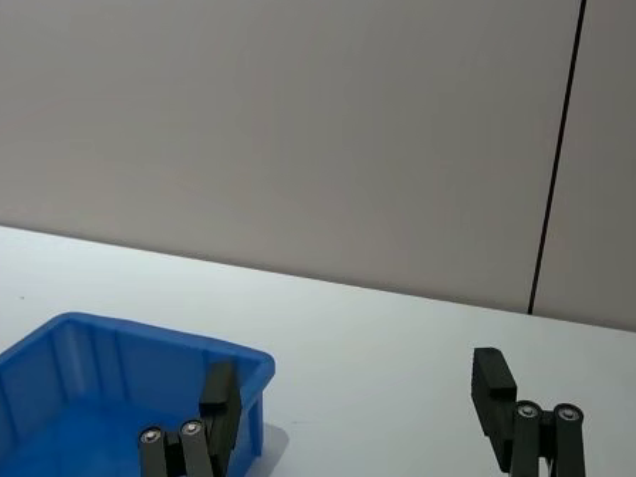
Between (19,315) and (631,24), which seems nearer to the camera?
(631,24)

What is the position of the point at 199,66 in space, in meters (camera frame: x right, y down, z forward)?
(-0.124, -0.181, 0.587)

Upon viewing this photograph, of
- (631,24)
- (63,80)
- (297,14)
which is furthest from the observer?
(63,80)

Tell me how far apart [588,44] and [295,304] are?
36.2cm

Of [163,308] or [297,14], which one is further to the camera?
[163,308]

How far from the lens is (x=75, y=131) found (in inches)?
26.37

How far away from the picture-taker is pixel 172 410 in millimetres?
423

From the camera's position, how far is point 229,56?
1.876 feet

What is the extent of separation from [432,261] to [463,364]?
0.128m

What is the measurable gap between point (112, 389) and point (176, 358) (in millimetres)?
72

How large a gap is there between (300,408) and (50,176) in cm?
47.3

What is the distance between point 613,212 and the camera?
0.500 metres

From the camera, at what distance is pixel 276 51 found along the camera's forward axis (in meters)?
0.554

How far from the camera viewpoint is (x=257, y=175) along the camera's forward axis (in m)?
0.615

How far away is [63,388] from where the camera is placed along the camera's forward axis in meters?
0.429

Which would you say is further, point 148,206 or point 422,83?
point 148,206

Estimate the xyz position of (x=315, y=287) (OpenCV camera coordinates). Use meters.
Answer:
(-0.002, 0.053, 0.612)

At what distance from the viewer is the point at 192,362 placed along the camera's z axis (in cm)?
39.9

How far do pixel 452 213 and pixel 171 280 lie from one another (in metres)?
0.313

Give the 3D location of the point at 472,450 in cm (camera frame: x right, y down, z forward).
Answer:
(11.0, 15.1, 39.5)

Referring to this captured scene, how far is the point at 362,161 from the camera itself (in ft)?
1.859

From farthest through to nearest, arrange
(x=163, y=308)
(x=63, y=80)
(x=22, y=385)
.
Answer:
(x=63, y=80)
(x=163, y=308)
(x=22, y=385)

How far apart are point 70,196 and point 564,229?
0.580 meters
